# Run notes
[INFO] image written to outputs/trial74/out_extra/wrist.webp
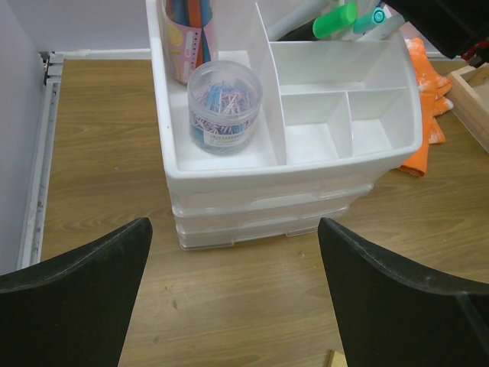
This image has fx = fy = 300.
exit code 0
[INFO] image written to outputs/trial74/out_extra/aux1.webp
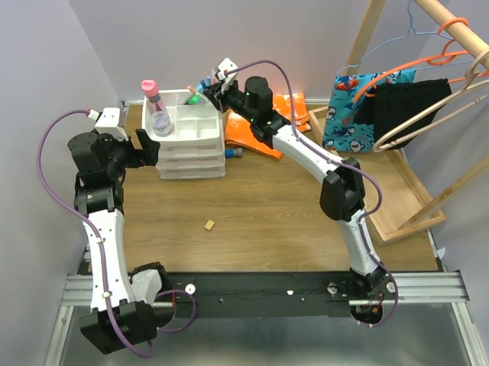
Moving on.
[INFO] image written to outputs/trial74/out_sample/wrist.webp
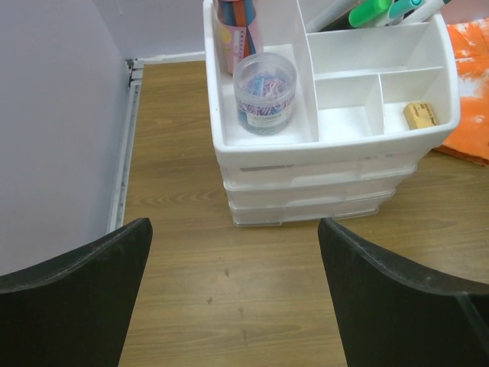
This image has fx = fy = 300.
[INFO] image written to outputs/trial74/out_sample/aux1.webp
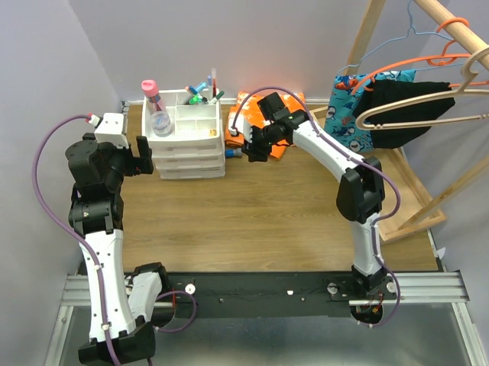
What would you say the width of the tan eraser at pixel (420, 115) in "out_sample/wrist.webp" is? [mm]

Width-wise, the tan eraser at pixel (420, 115) in "out_sample/wrist.webp" comes in at 26mm.

